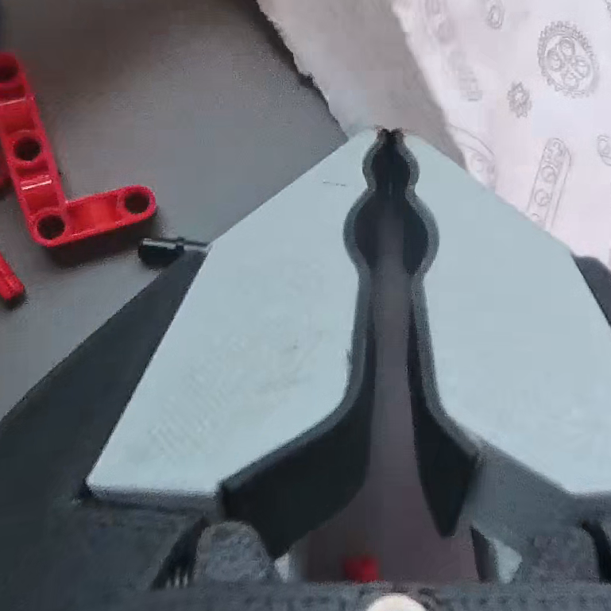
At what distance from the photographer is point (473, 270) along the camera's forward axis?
0.091m

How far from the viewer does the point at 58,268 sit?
138 millimetres

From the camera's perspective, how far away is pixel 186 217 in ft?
0.465

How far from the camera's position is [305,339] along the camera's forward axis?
0.084 meters

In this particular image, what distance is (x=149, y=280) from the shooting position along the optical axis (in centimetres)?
14.1

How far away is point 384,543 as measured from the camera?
15.1 cm

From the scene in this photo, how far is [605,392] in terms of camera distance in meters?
0.074

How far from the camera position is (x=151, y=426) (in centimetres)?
7.7
